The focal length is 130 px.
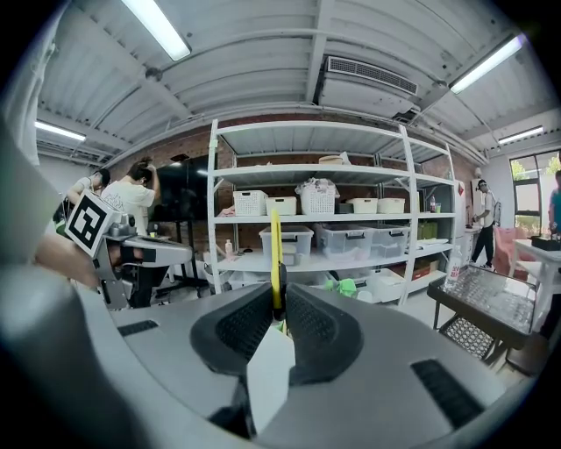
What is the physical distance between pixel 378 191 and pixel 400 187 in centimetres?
44.7

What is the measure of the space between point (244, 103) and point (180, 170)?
156.1cm

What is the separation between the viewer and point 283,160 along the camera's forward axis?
1.666m

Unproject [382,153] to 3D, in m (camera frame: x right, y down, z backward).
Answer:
(1.450, -0.961, -1.498)

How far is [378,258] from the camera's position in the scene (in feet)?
3.453

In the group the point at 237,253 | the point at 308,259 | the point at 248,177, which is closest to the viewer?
the point at 308,259

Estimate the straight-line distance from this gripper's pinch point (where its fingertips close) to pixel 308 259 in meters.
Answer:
0.992

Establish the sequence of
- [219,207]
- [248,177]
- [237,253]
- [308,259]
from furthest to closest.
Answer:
[219,207], [237,253], [248,177], [308,259]

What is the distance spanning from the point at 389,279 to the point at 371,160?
1.564 metres

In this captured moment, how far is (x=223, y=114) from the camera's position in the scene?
155.5 cm

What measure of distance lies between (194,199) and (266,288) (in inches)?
60.00

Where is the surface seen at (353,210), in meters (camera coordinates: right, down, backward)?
(0.689, -0.107, -1.163)

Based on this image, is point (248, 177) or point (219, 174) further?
point (248, 177)

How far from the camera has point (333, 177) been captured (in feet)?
4.281

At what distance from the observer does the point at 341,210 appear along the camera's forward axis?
108.8 cm

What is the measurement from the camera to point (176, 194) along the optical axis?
50.99 inches

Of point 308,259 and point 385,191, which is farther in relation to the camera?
point 385,191

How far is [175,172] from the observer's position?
1.272m

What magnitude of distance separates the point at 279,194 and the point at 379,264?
135.8 cm

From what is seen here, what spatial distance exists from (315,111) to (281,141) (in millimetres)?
886

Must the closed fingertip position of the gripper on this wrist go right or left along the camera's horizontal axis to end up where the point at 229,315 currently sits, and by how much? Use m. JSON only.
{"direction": "left", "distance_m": 0.020}

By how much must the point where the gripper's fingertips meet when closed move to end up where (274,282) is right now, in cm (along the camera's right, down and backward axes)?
(0.2, -0.2, 0.2)

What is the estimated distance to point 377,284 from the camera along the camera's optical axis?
1.052 meters

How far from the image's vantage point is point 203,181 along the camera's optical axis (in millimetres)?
1245

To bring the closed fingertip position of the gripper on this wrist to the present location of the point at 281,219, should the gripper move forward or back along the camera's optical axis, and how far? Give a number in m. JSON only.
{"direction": "forward", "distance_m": 0.956}

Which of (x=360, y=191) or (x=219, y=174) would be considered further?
(x=360, y=191)

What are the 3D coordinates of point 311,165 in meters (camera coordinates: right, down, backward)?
(0.251, -0.457, -1.021)
